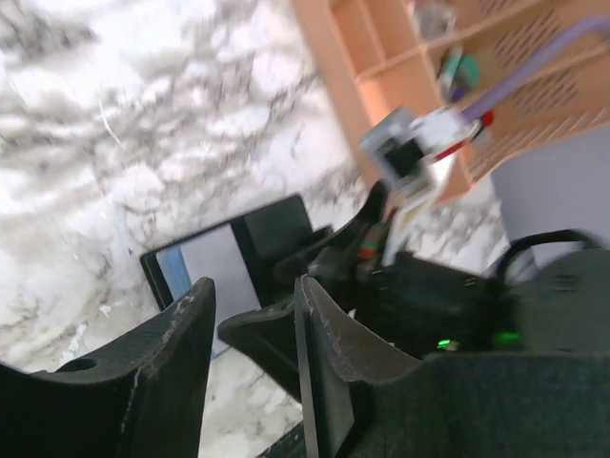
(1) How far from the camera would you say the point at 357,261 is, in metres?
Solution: about 0.218 m
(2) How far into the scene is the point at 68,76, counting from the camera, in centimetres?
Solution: about 29.4 cm
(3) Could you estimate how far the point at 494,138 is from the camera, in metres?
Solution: about 0.656 m
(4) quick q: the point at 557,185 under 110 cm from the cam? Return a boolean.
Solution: true
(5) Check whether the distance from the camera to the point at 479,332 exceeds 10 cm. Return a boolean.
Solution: true
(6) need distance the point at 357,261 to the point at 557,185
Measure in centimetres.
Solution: about 59.3 cm
